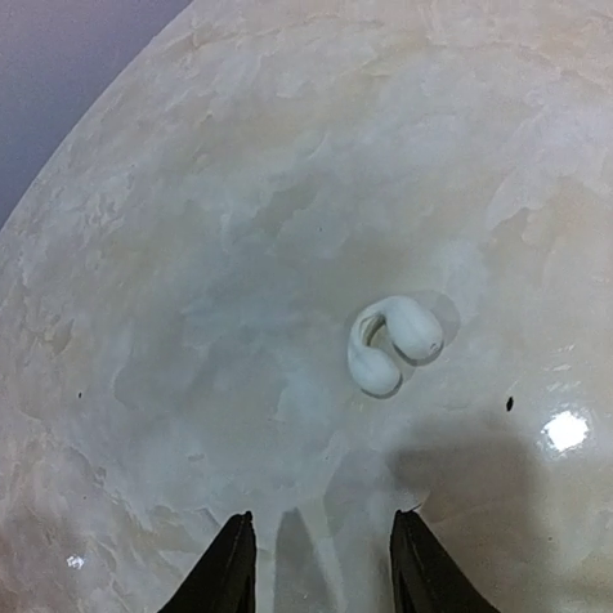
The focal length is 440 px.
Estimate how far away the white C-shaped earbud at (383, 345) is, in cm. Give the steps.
Actual size ≈ 2.8 cm
Edge pixels: (352, 373), (425, 309)
Apparent size = √((425 − 352)² + (373 − 309)²) = 97 px
Depth = focal length × actual size / apparent size = 440 × 2.8 / 97 = 12.7 cm
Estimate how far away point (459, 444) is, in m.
0.11
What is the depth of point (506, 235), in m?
0.12
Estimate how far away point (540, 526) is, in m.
0.09
